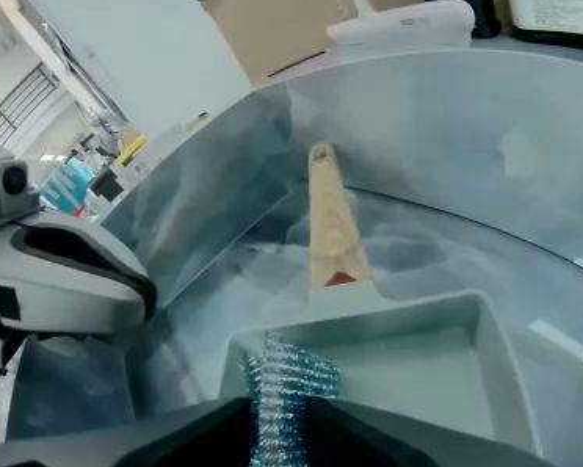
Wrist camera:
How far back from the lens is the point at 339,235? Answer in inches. approx. 6 inches
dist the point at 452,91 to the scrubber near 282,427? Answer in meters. approx. 0.21 meters
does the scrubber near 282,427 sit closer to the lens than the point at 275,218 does yes
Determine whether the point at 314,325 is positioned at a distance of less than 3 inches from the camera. no
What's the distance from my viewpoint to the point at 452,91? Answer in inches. approx. 5 inches
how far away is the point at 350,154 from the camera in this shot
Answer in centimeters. approx. 24 centimeters
